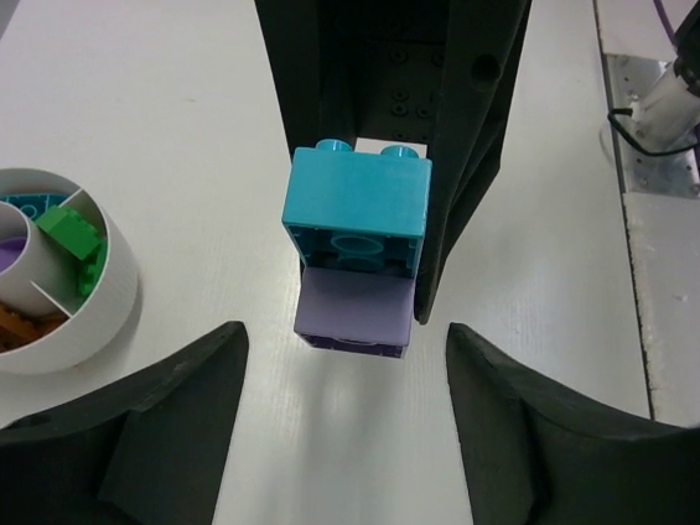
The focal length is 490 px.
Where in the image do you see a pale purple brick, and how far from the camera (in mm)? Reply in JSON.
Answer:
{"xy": [353, 310], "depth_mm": 132}

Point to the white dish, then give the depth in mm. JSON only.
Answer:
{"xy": [105, 312], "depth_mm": 364}

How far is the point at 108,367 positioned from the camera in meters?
0.409

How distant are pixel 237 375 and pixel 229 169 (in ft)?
1.268

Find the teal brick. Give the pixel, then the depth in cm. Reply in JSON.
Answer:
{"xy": [359, 207], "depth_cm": 10.7}

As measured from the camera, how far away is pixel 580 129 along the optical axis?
56.0cm

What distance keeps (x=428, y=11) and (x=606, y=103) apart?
52.7 cm

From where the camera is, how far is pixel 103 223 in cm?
38.0

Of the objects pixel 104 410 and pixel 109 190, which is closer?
pixel 104 410

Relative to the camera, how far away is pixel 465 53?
132 millimetres

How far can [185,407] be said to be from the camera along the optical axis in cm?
10.1

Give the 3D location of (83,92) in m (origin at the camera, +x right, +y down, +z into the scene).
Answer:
(-0.279, -0.178, 0.517)

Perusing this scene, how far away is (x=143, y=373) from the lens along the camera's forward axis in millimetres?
103

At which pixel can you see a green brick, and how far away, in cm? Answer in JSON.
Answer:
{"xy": [68, 238], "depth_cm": 34.1}

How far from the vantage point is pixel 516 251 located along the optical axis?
1.599 feet

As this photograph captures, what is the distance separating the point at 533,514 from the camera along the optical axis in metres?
0.072

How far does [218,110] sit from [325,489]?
0.390m

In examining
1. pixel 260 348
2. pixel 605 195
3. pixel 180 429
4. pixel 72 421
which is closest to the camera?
pixel 72 421

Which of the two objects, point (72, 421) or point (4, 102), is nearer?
point (72, 421)

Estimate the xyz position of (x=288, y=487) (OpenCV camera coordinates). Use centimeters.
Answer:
(-5.0, 18.1, 38.3)

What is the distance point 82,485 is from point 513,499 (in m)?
0.068
